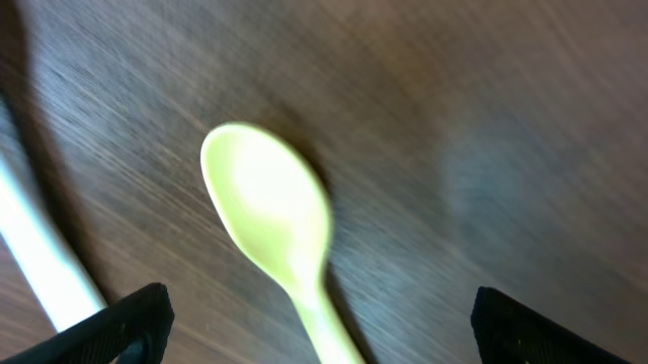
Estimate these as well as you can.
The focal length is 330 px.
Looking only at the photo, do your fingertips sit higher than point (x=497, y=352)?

Yes

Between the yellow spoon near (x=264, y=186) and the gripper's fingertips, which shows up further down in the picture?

The gripper's fingertips

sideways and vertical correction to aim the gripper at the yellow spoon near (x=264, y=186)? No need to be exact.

Left: 2 cm, up: 3 cm

